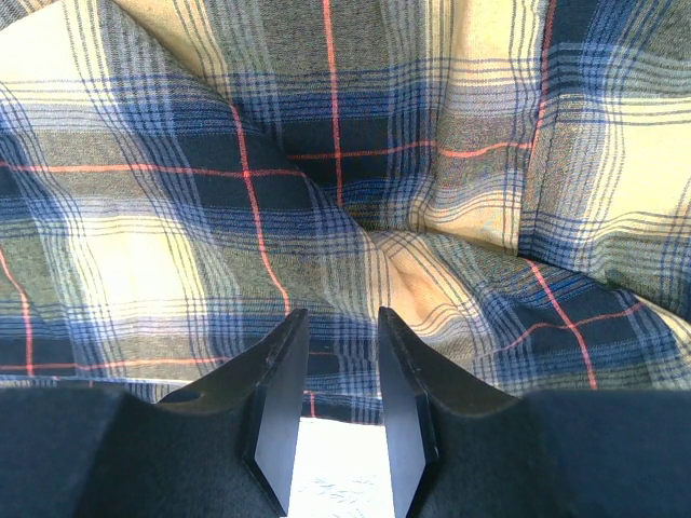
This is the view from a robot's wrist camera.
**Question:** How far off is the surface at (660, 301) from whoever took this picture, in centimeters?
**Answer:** The depth is 17 cm.

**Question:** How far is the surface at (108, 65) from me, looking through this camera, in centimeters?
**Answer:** Around 14 cm.

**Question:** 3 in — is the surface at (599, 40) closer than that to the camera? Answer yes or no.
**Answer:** No

